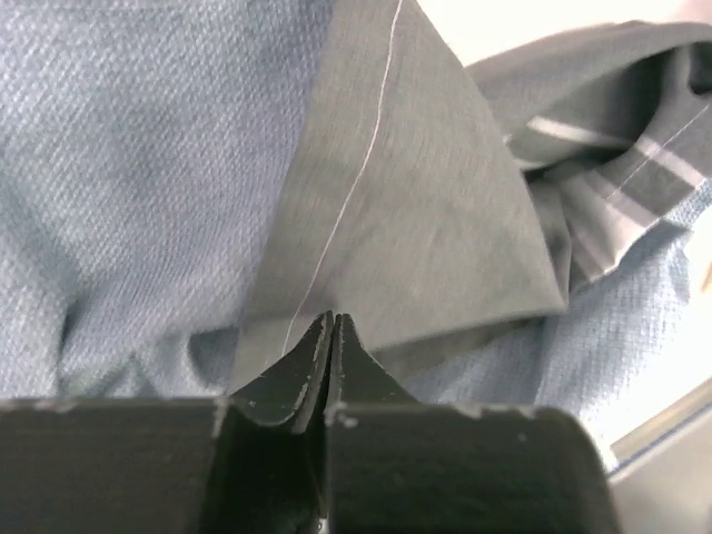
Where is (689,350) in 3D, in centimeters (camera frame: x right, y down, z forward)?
(31.3, 7.4, 40.3)

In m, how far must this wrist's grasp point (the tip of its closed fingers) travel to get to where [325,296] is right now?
0.028

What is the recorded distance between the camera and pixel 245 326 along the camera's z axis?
173 millimetres

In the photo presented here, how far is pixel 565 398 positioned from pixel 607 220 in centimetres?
9.2

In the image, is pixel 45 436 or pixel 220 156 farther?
pixel 220 156

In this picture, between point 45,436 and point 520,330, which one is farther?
point 520,330

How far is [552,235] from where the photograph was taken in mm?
221

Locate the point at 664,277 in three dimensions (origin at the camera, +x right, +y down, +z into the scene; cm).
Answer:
(15.7, 0.3, 21.8)

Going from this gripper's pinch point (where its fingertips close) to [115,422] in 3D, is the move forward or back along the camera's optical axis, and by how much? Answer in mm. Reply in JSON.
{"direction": "back", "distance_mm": 117}

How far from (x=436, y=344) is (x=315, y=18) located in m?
0.160

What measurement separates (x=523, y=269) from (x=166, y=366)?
0.161 meters

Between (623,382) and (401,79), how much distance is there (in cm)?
18.3

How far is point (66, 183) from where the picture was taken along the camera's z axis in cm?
13.3

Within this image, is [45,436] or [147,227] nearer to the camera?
[45,436]

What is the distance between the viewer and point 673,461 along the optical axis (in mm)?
520

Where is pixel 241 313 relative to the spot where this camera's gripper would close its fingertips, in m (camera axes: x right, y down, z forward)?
(-0.038, -0.001, 0.020)

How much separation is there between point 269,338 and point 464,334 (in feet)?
0.352

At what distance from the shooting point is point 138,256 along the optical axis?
0.151 m

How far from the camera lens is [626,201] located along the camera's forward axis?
21.1cm

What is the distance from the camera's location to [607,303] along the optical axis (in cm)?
22.2

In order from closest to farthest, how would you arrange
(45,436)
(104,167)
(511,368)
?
(45,436) → (104,167) → (511,368)

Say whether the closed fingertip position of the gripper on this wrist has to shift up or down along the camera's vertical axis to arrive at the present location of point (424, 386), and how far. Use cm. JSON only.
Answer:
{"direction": "down", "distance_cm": 4.4}

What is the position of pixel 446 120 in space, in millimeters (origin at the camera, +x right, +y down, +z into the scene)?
(34, -55, 159)

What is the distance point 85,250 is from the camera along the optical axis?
14.5 cm

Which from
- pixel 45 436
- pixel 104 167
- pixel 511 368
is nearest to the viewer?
pixel 45 436

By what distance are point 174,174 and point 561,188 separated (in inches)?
7.21

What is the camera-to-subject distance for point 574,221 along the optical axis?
8.80 inches
